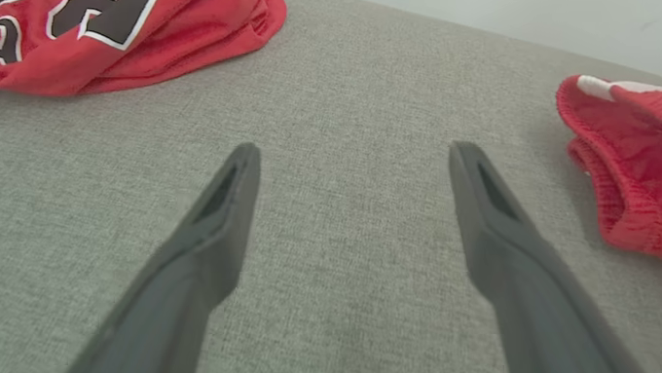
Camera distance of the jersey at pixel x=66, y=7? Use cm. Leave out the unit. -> 24.4
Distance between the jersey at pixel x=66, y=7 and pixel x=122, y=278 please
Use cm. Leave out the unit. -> 15.6
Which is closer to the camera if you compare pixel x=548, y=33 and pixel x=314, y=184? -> pixel x=314, y=184
